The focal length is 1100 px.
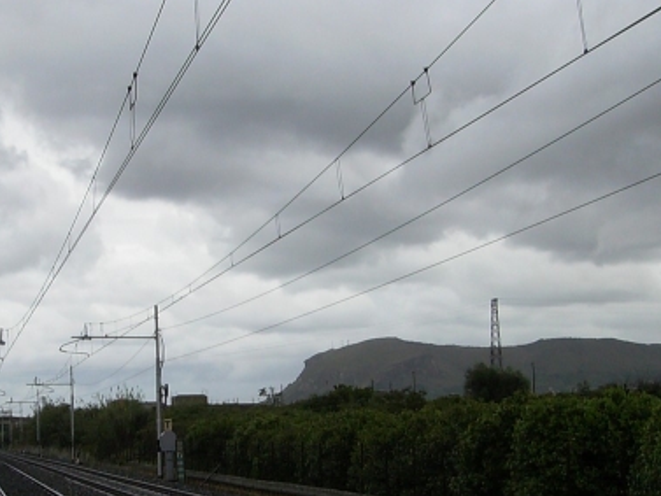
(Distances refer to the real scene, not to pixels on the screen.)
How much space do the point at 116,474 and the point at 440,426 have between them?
35.8 metres

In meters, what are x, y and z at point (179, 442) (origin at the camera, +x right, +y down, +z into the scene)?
(-7.40, 9.59, 53.31)

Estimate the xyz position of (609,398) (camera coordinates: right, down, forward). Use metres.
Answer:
(5.76, 3.17, 23.76)

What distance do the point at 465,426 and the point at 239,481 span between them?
18.9m

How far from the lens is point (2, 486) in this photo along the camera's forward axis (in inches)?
1884

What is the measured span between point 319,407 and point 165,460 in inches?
1113

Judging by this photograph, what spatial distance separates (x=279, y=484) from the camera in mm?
39728

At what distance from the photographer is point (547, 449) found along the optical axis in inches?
944

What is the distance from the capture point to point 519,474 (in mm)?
24978

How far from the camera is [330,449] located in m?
37.8

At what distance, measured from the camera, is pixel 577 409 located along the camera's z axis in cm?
2364

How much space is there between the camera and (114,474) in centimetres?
6067

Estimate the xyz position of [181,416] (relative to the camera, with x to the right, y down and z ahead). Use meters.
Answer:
(-10.45, 11.84, 76.16)

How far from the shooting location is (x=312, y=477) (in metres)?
39.4

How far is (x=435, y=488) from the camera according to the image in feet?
97.3

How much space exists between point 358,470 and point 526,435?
38.0 feet
